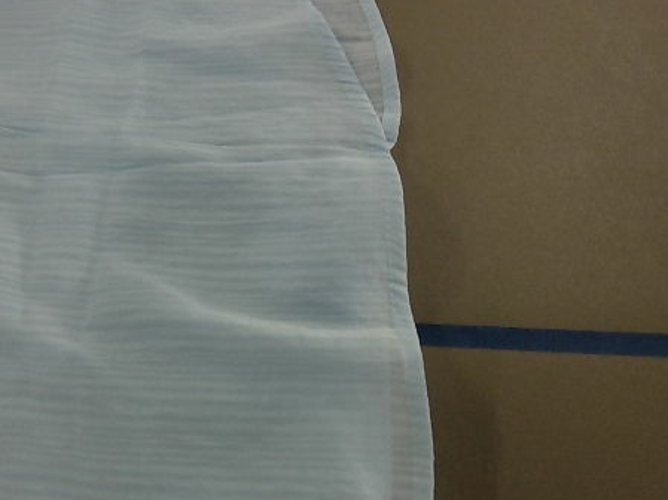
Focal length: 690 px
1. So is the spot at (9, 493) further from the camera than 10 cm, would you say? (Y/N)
Y
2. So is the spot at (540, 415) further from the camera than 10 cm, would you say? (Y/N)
Y
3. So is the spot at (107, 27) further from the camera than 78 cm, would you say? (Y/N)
N
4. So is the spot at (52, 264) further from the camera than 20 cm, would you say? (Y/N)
Y
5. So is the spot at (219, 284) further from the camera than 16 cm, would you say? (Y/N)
Y
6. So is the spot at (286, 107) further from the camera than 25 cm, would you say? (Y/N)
Y
